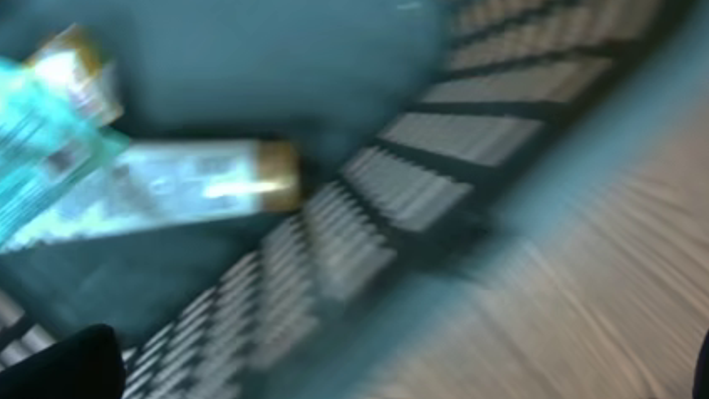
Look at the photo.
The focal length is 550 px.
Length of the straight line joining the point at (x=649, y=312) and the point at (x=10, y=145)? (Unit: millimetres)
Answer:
roughly 497mm
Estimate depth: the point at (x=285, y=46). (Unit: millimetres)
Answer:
roughly 388mm
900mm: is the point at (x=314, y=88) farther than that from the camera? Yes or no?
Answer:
no
